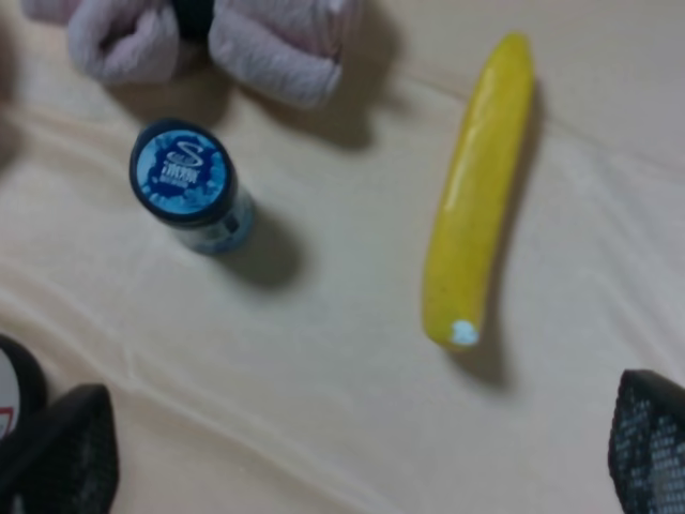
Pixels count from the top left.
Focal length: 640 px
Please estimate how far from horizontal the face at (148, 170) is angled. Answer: 10°
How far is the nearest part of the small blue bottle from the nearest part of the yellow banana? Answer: 10 cm
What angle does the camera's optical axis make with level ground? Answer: 77°
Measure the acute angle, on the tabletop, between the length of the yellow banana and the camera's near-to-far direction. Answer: 12°
